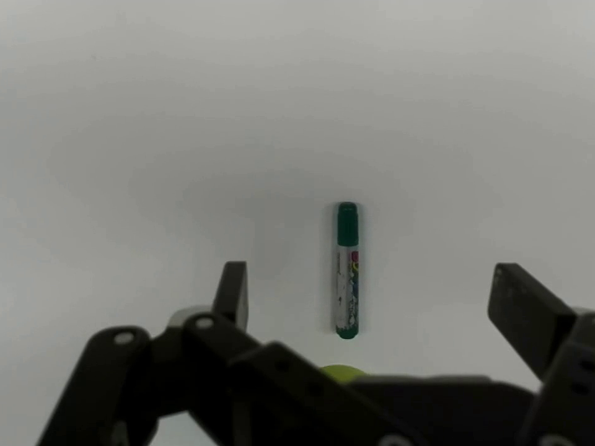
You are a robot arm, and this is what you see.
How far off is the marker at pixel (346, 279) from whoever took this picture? 37.4 cm
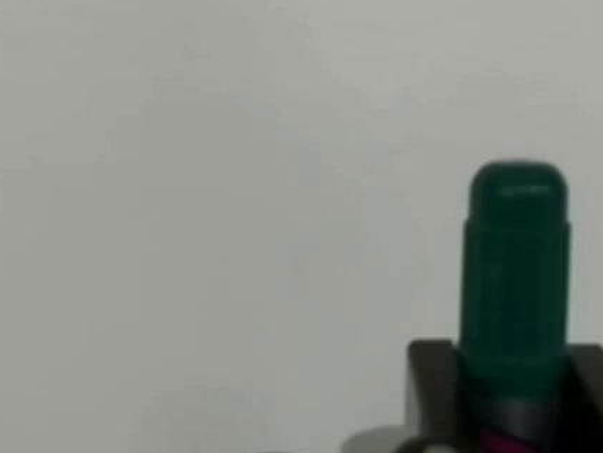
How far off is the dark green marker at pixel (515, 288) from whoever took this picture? 15.7 cm
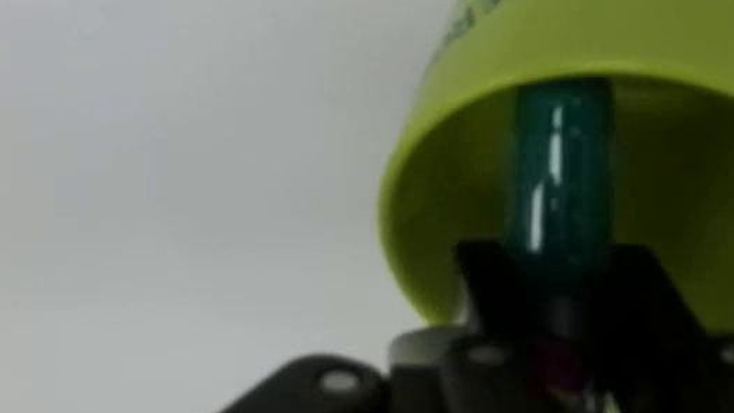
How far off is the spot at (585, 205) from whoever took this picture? 15.6 cm
